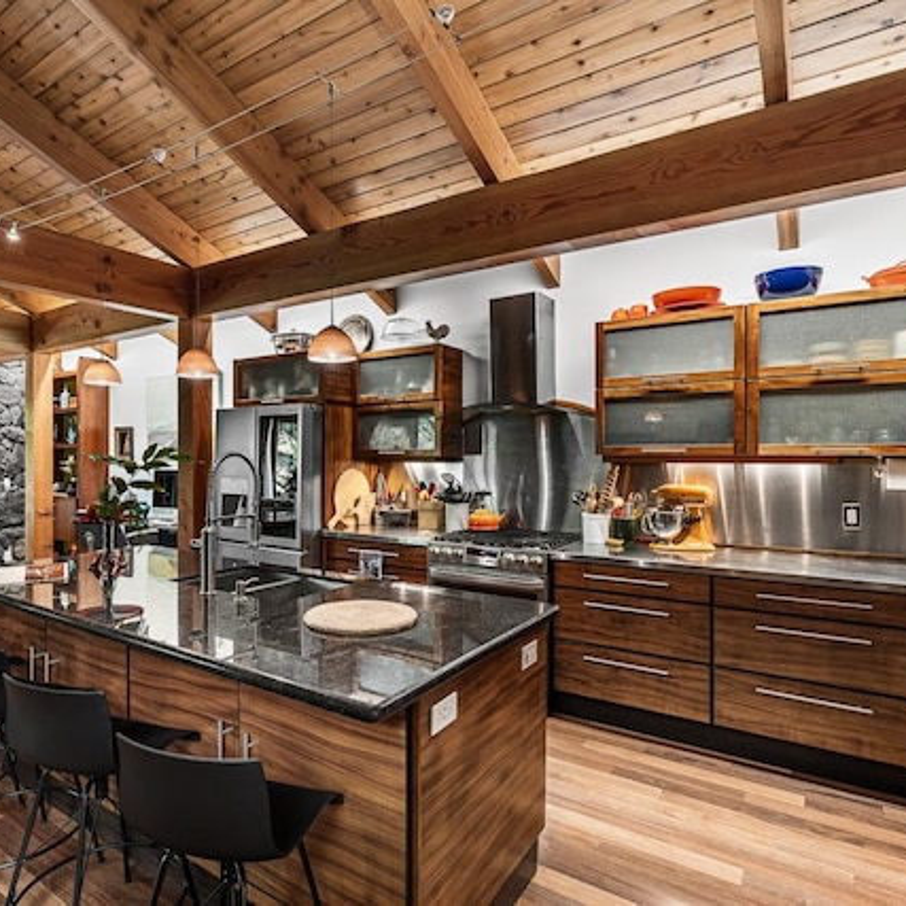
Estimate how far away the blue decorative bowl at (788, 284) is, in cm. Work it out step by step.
Edge pixels: (754, 285), (822, 277)
True size ≈ 33.5 cm
Size in pixels = √((822 − 754)² + (285 − 277)²) = 68 px
Focal length ≈ 650 px
Depth = focal length × true size / size in pixels = 650 × 33.5 / 68 = 320.2 cm
